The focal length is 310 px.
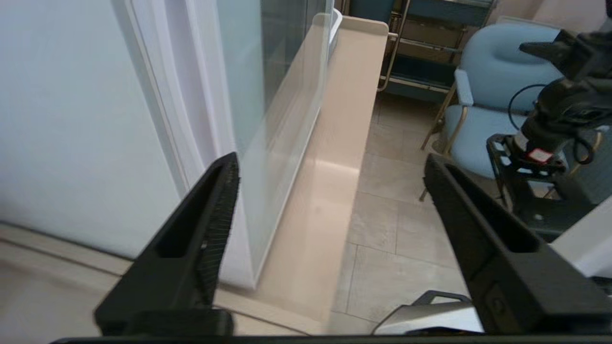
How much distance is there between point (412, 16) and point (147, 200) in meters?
1.96

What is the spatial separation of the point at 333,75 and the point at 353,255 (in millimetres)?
918

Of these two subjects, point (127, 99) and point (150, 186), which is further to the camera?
point (150, 186)

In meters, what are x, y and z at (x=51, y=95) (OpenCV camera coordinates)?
(-0.156, -0.047, 0.187)

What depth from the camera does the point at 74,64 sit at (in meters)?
0.17

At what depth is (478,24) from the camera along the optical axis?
1.62m

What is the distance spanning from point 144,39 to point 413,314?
1081mm

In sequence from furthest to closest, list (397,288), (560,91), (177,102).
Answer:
(397,288), (560,91), (177,102)

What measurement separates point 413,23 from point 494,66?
0.63 meters

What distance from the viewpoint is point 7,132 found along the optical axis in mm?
225

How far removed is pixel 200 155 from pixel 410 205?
1.55 m

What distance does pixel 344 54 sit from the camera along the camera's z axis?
0.82 metres

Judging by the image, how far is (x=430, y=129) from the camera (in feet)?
6.61

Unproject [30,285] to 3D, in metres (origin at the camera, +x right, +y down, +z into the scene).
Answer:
(-0.309, 0.125, 0.342)

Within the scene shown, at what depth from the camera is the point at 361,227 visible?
151.7 centimetres

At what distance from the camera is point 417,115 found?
2.11 m

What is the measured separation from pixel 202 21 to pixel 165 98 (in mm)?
49

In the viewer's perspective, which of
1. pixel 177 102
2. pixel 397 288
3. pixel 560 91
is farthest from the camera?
pixel 397 288

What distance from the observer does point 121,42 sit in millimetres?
148

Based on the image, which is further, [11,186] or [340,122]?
[340,122]

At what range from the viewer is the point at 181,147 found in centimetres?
19.4

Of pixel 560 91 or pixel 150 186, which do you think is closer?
pixel 150 186

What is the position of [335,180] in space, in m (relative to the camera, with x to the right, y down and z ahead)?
(0.044, 0.010, 0.488)
